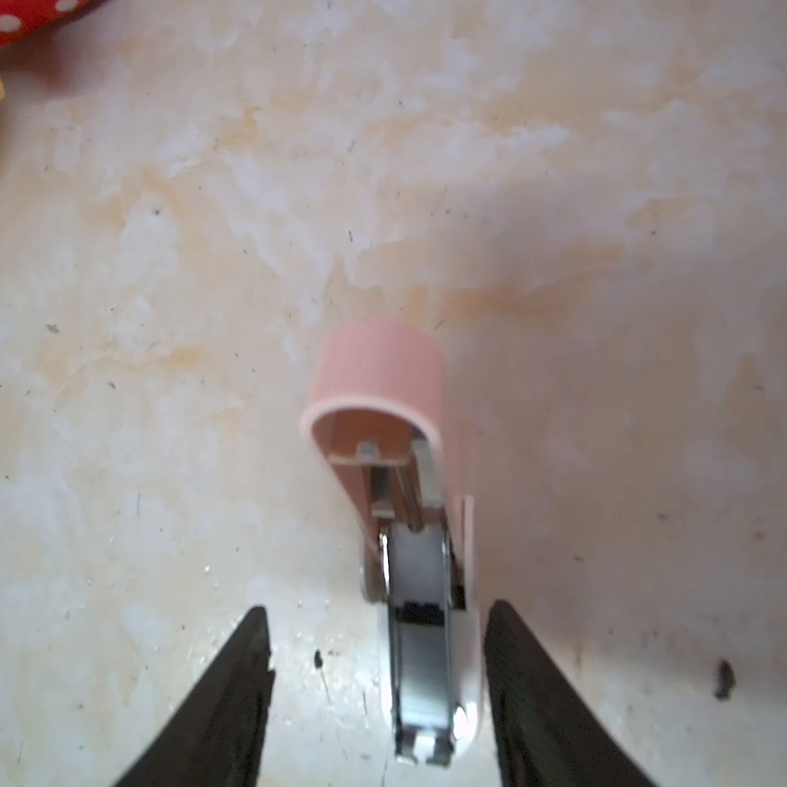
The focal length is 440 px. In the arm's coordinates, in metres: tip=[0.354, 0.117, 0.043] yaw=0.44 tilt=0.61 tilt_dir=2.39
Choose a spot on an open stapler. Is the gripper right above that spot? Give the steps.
Open stapler: pixel (420, 614)
Spot straight below the gripper: (385, 609)
Gap right in the picture ≈ 0.009 m
Gap up in the picture ≈ -0.001 m
Picture right, in the arm's axes = (cos(yaw), sin(yaw)) = (cos(0.44), sin(0.44)) = (0.905, 0.426)
Picture up, in the arm's axes = (-sin(yaw), cos(yaw)) = (-0.426, 0.905)
Move = gap right × picture right + gap up × picture up = 0.009 × (0.905, 0.426) + (-0.001) × (-0.426, 0.905) = (0.009, 0.003) m
Target = tip + move = (0.354, 0.117) + (0.009, 0.003) = (0.363, 0.120) m
Distance to move = √(0.009² + 0.003²) = 0.009 m
Lined up (within 0.02 m)? 0.009 < 0.02, so yes
